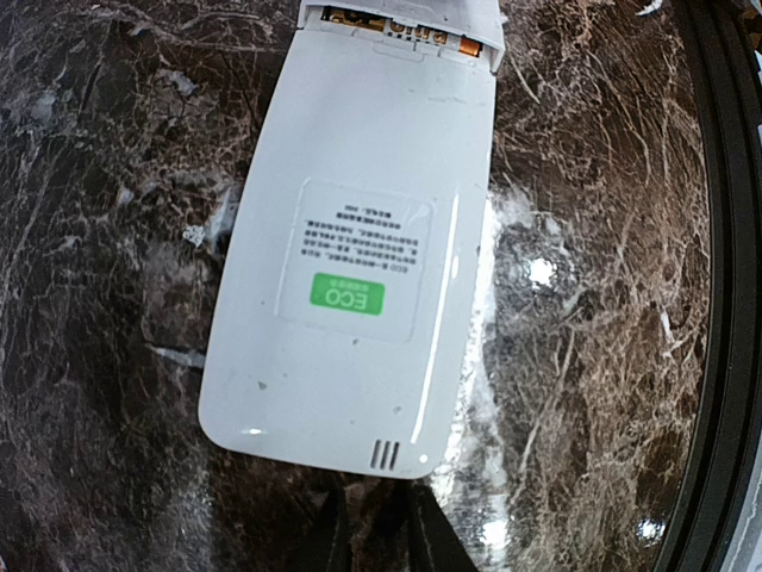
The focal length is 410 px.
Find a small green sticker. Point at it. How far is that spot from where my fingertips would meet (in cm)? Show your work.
Where the fingertips would meet: at (380, 504), depth: about 9.2 cm
Small green sticker: at (337, 292), depth: about 8.3 cm
Forward = object depth - fingertip depth = 8.3 - 9.2 = -0.9 cm
Right of the fingertips: about -0.9 cm
Down from the fingertips: about -5.3 cm
Total distance = sqrt(forward^2 + right^2 + down^2) = sqrt((-0.9)^2 + (-0.9)^2 + (-5.3)^2) = 5.5 cm
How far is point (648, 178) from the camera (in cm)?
11.9
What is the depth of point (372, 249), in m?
0.09
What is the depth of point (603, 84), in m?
0.12
